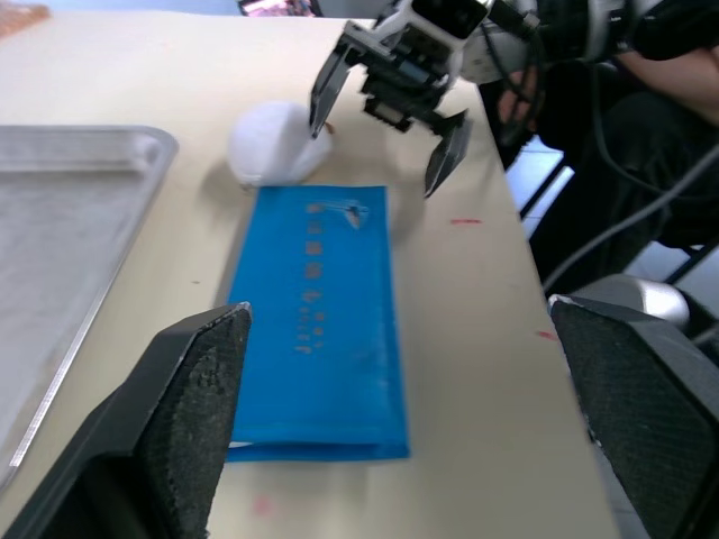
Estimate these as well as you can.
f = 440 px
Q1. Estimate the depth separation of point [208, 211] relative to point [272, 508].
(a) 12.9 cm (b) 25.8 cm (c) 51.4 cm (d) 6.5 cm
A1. a

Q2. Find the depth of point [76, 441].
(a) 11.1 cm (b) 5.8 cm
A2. b

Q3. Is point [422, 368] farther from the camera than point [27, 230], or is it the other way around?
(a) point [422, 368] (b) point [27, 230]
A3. b

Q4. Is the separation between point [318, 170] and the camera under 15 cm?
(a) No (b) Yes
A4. a

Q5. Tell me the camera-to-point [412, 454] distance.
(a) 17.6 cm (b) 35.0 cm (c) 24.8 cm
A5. a

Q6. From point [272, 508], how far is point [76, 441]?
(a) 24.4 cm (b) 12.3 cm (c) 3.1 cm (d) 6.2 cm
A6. b

